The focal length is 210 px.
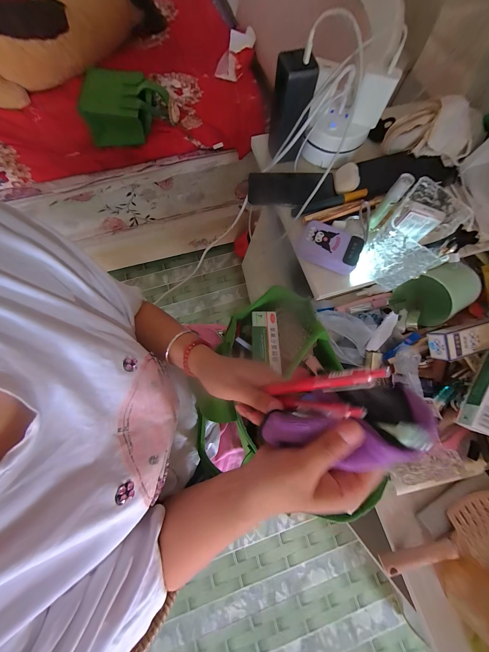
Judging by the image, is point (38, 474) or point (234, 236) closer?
point (38, 474)

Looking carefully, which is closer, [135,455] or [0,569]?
[0,569]

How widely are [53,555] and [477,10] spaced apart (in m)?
0.928

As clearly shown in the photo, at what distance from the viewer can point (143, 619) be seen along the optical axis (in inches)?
8.42

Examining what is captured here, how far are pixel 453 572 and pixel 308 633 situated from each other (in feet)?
2.921

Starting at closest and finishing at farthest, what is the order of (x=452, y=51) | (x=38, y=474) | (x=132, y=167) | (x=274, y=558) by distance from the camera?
(x=38, y=474)
(x=452, y=51)
(x=132, y=167)
(x=274, y=558)

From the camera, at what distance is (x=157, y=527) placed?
250 mm

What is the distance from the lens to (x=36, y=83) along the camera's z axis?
31.42 inches

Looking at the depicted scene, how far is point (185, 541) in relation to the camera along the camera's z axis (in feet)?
0.797

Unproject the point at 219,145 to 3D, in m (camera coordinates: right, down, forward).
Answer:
(-0.089, -0.632, 0.735)

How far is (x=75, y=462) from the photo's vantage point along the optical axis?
0.588 feet

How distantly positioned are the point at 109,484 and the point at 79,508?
2.4 cm

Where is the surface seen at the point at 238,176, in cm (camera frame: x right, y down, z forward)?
(-2.5, -58.8, 82.7)

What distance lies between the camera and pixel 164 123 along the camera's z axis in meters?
0.738

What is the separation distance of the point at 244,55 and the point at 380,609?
2.140 m

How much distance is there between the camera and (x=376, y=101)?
1.093 ft

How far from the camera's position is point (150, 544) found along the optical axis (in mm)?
231

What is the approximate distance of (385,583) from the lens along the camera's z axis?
814 mm

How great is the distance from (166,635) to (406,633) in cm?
87.1

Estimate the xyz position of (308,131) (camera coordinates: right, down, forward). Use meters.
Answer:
(0.113, -0.347, 0.375)

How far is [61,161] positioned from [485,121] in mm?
1142

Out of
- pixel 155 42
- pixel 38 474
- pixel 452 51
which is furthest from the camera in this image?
pixel 155 42

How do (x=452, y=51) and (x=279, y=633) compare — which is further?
(x=279, y=633)
